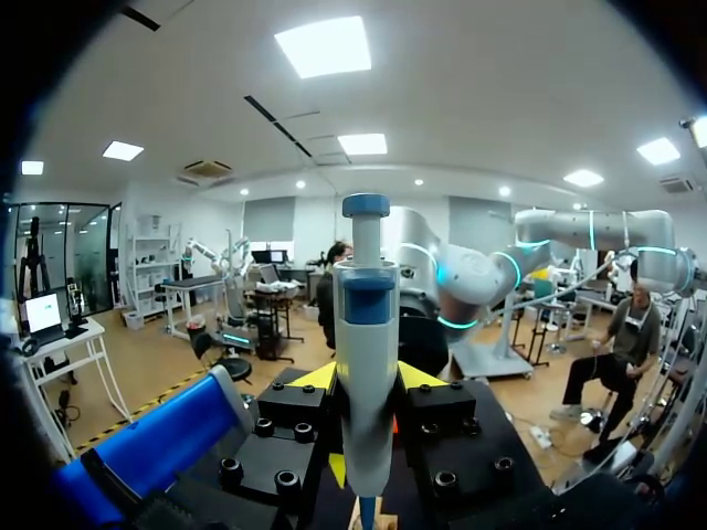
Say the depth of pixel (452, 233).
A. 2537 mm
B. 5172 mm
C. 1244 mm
B
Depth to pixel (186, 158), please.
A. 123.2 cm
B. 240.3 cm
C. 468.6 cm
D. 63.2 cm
B
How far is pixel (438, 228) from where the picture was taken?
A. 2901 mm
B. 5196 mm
B
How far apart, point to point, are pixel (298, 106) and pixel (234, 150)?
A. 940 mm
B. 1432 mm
B
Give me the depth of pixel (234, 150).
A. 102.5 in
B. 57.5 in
A
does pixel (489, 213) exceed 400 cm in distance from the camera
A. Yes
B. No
B
